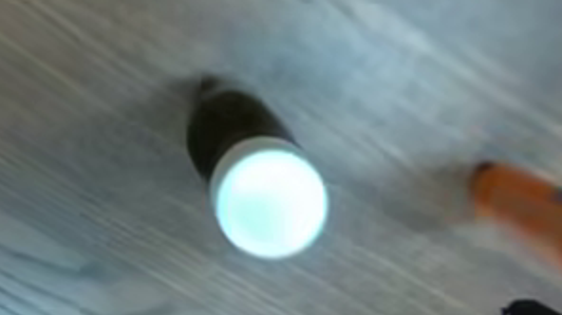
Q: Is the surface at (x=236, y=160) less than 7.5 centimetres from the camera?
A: No.
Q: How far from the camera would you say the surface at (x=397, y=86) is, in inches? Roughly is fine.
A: 11 inches.
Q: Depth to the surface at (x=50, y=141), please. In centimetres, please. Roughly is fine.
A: 26 centimetres.
